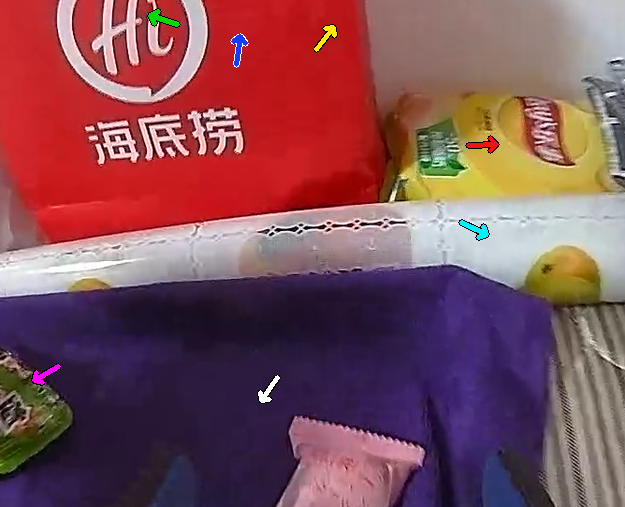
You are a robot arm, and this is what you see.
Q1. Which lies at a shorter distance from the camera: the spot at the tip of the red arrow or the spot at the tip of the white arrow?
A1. the spot at the tip of the white arrow

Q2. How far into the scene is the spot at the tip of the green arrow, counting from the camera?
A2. 25.7 cm

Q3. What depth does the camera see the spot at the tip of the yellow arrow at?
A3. 25.0 cm

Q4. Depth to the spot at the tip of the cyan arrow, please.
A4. 27.0 cm

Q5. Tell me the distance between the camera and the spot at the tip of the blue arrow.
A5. 25.9 cm

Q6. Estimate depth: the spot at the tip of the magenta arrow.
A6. 25.7 cm

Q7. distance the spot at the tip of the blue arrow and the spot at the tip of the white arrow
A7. 17.1 cm

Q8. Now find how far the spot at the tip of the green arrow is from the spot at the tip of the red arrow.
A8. 20.9 cm

